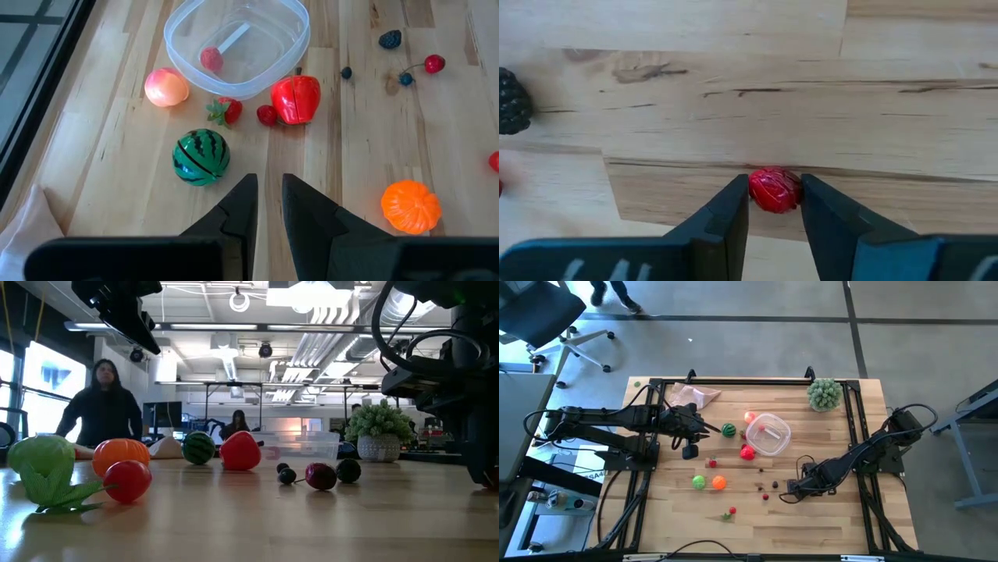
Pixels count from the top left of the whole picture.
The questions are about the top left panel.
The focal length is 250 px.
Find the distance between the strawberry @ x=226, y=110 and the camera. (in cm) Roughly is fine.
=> 30
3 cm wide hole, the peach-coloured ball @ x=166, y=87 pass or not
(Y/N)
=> N.
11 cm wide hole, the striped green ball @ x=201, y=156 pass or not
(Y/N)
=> Y.
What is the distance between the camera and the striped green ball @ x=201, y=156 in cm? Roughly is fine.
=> 25
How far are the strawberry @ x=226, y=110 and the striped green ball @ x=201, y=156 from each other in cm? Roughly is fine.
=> 8
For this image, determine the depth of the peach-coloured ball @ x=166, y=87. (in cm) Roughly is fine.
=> 31
